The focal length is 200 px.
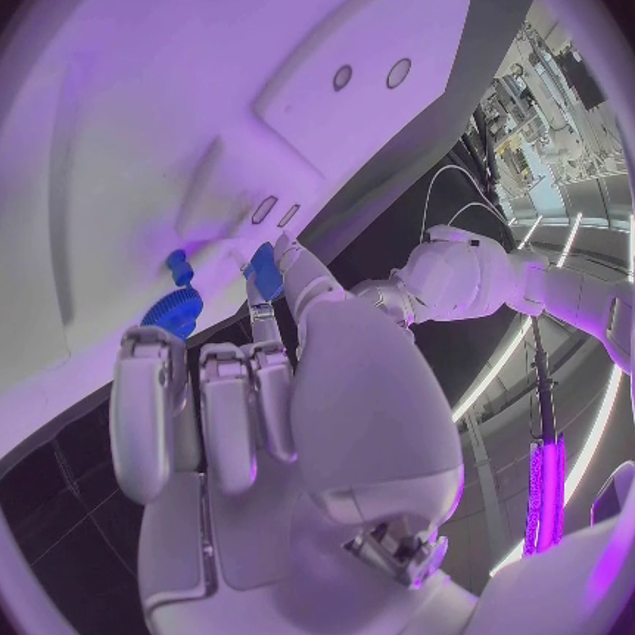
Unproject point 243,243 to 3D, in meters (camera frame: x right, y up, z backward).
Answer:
(-0.066, 0.053, -0.167)

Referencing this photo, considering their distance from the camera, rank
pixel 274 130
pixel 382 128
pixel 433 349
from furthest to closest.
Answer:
1. pixel 433 349
2. pixel 382 128
3. pixel 274 130

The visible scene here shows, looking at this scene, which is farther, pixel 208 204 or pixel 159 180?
pixel 208 204

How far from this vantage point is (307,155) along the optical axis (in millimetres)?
119

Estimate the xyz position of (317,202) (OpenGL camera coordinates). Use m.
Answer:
(0.001, 0.097, -0.197)

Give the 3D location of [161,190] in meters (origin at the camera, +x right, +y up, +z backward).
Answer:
(-0.071, 0.047, -0.067)

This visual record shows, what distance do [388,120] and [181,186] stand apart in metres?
0.169

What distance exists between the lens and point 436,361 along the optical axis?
0.992 metres

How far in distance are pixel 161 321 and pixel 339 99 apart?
176mm

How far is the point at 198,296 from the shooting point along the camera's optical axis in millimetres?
157

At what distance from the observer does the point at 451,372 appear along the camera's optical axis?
101.5cm

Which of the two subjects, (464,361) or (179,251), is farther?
(464,361)

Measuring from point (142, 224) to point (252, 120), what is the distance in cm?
6.7

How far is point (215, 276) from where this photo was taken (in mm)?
176

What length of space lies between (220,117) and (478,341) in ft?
4.638

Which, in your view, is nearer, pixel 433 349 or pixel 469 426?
pixel 433 349

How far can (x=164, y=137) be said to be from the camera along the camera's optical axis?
50mm

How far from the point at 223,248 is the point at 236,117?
3.71 inches

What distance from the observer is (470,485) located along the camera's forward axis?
1.719 metres

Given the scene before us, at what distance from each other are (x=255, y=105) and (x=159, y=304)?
133 millimetres

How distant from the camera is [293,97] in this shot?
72mm

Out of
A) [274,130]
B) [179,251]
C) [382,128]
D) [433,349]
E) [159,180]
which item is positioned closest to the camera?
[159,180]

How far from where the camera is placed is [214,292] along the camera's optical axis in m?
0.201
